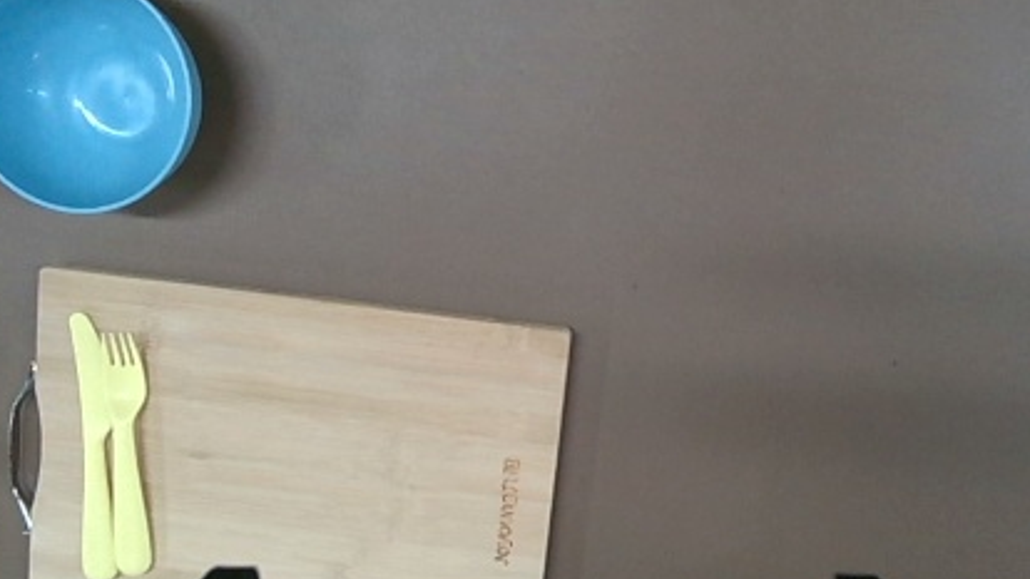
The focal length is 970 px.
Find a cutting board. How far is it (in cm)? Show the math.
Location: (359, 451)
Edges: (43, 449), (552, 511)
Size in pixels = √((552 − 43)² + (511 − 449)²) = 513 px
Actual size ≈ 32.5 cm
Depth = focal length × actual size / size in pixels = 970 × 32.5 / 513 = 61.5 cm
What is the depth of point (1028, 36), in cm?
57.4
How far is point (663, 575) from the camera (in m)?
0.619
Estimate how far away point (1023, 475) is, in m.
0.606
